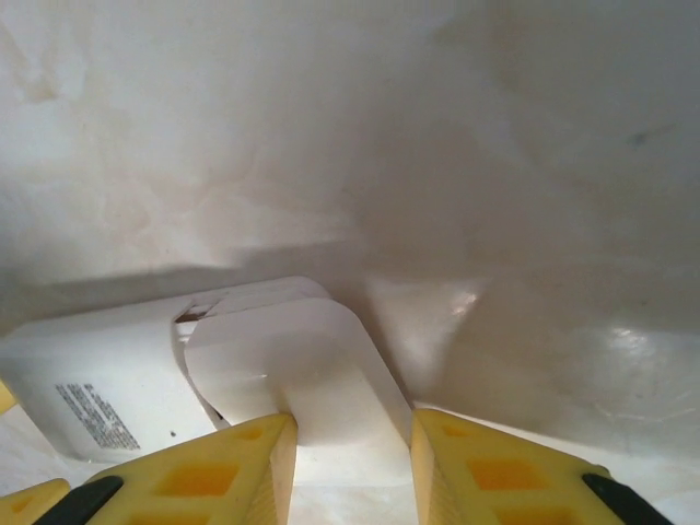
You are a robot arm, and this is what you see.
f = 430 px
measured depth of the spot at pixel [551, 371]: 3 inches
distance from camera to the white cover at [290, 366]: 4 inches
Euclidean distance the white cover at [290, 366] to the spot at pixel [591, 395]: 2 inches
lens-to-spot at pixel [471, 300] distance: 3 inches
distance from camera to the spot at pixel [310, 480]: 4 inches
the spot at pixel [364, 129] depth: 3 inches
